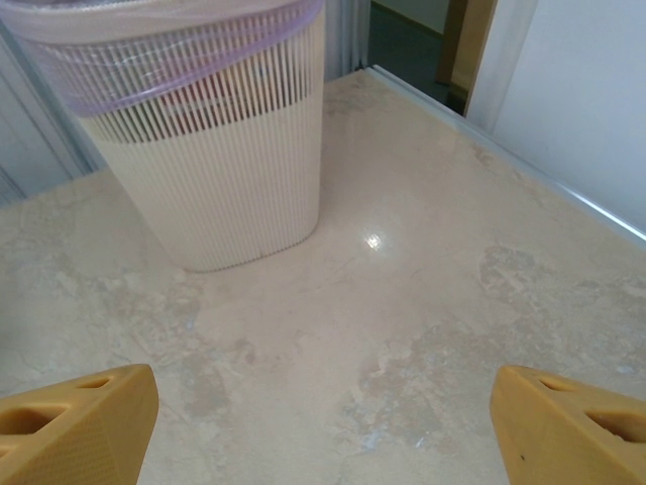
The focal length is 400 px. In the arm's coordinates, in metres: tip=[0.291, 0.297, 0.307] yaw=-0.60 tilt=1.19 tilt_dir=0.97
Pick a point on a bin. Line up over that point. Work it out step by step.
Bin: pixel (196, 95)
Where the gripper would land: below the image
Gap right in the image ≈ -0.099 m
Gap up in the image ≈ 0.246 m
Image right, in the arm's axes = (cos(yaw), sin(yaw)) = (cos(-0.60), sin(-0.60)) = (0.825, -0.565)
Image up, in the arm's axes = (-sin(yaw), cos(yaw)) = (0.565, 0.825)
Move = gap right × image right + gap up × image up = -0.099 × (0.825, -0.565) + 0.246 × (0.565, 0.825) = (0.057, 0.259) m
Goal = tip + move = (0.291, 0.297) + (0.057, 0.259) = (0.348, 0.556) m
Length of the move = √(0.057² + 0.259²) = 0.265 m
Lined up already (within 0.02 m)? 0.265 ≥ 0.02, so no
